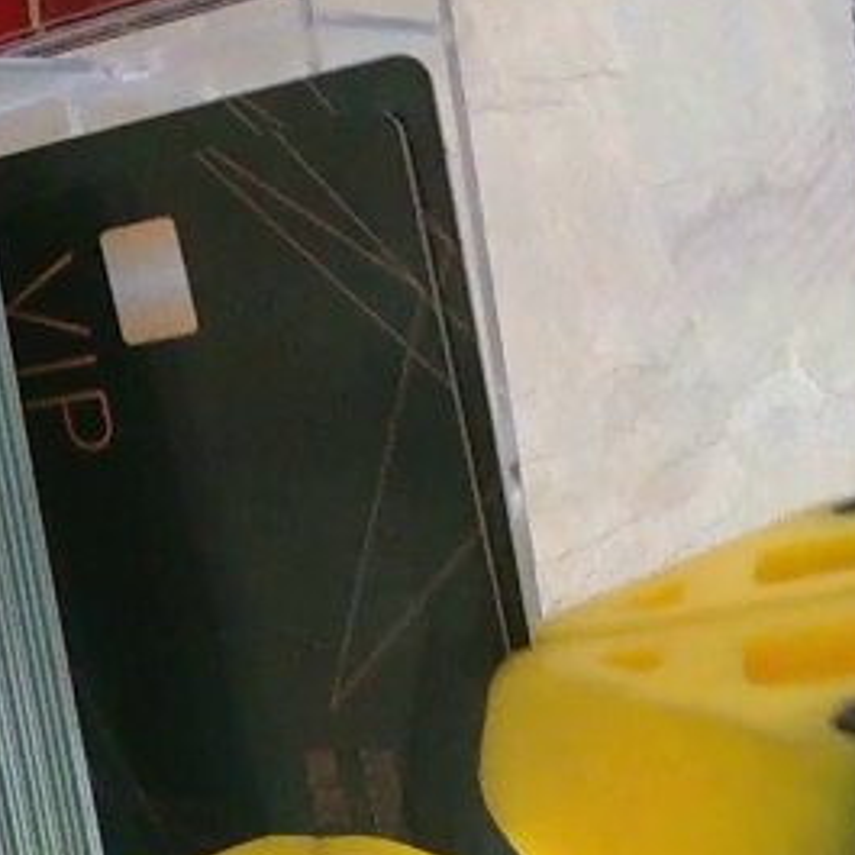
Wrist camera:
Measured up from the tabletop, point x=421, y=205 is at 11 cm.
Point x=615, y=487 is 0 cm above the tabletop.
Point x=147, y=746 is 8 cm above the tabletop.
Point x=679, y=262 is 0 cm above the tabletop.
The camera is 17 cm above the tabletop.
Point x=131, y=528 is 8 cm above the tabletop.
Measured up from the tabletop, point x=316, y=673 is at 10 cm.
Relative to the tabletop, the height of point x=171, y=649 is 8 cm.
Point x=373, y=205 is 11 cm above the tabletop.
